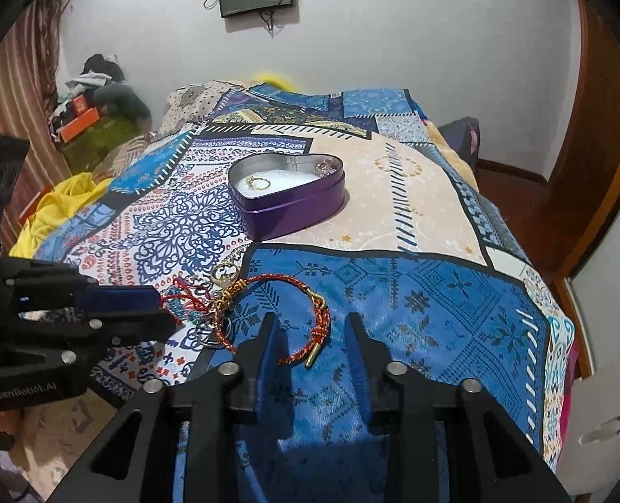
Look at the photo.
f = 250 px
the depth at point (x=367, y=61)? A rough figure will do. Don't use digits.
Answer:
one hundred five centimetres
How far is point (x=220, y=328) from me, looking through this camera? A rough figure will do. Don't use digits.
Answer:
thirteen centimetres
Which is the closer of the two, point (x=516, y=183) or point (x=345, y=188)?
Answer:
point (x=345, y=188)
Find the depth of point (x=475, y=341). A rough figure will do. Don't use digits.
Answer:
ten centimetres
